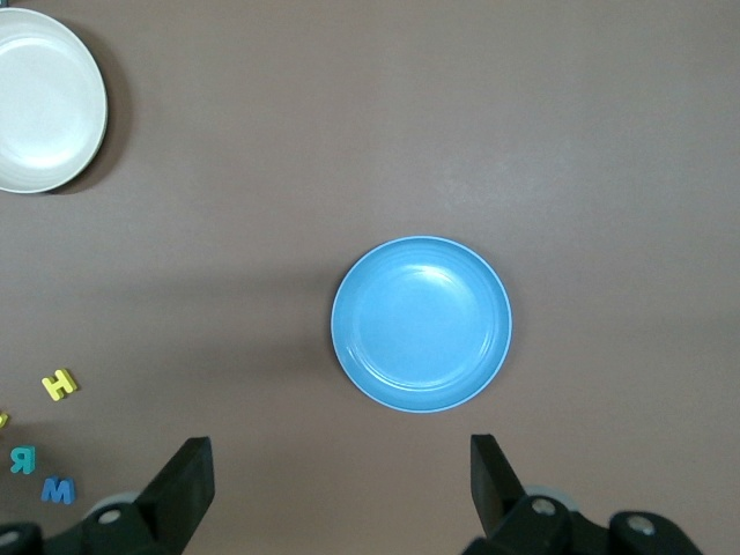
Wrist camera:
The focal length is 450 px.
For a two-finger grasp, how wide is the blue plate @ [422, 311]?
Approx. 19.8cm.
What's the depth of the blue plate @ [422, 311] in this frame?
Approx. 50.6cm.
